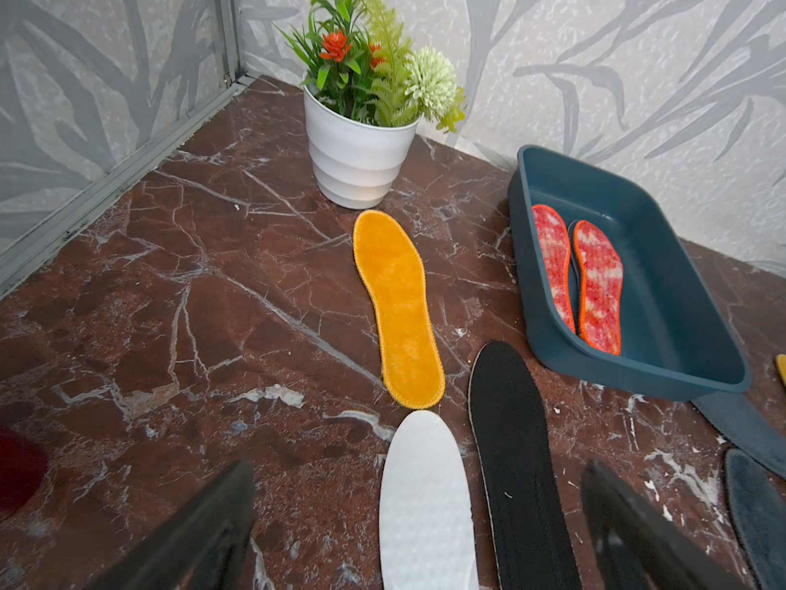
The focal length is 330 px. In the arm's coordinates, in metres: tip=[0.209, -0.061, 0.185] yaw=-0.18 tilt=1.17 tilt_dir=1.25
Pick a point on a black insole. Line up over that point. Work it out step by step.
Black insole: pixel (505, 404)
Going straight down, the gripper lands at: (339, 536)
Error right in the image ≈ 0.142 m
Error up in the image ≈ 0.100 m
Image right, in the arm's axes = (cos(yaw), sin(yaw)) = (cos(-0.18), sin(-0.18)) = (0.984, -0.179)
Image up, in the arm's axes = (-sin(yaw), cos(yaw)) = (0.179, 0.984)
Move = error right × image right + error up × image up = 0.142 × (0.984, -0.179) + 0.100 × (0.179, 0.984) = (0.158, 0.073) m
Target = tip + move = (0.209, -0.061) + (0.158, 0.073) = (0.367, 0.012) m
Length of the move = √(0.158² + 0.073²) = 0.174 m
Lined up before the move (within 0.02 m)? 0.174 ≥ 0.02, so no
